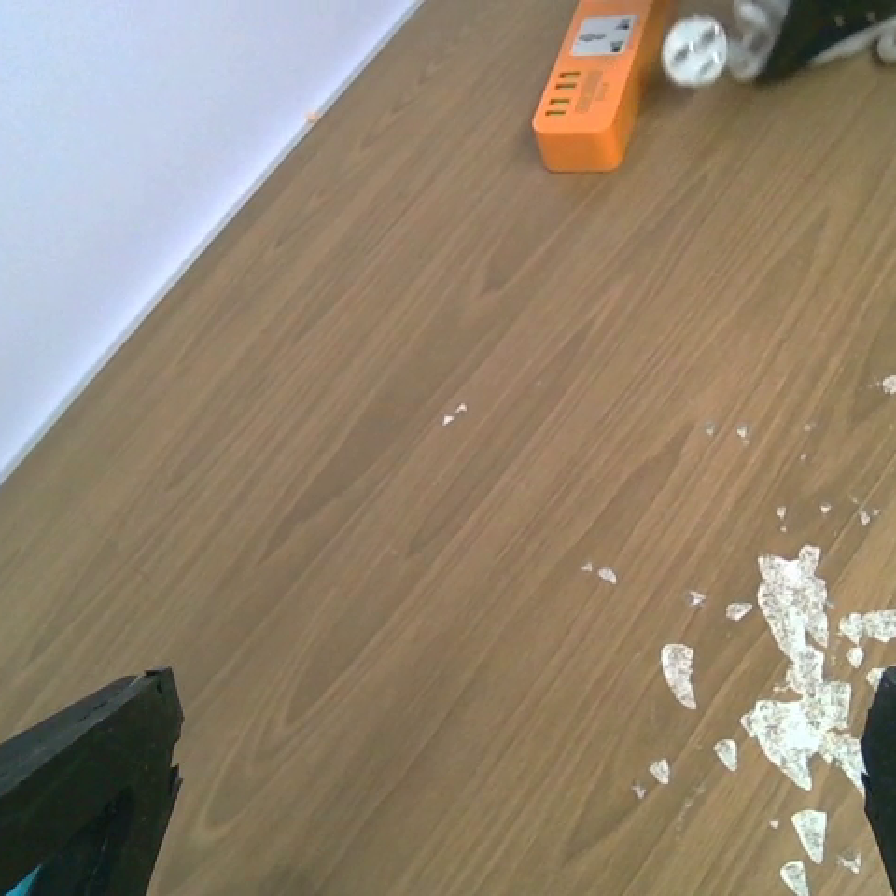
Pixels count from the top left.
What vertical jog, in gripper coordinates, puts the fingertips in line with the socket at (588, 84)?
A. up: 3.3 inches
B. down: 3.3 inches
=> A. up: 3.3 inches
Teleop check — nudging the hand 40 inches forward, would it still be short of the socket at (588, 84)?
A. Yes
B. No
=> B. No
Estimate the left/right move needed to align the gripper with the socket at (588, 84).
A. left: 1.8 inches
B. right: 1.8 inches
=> B. right: 1.8 inches
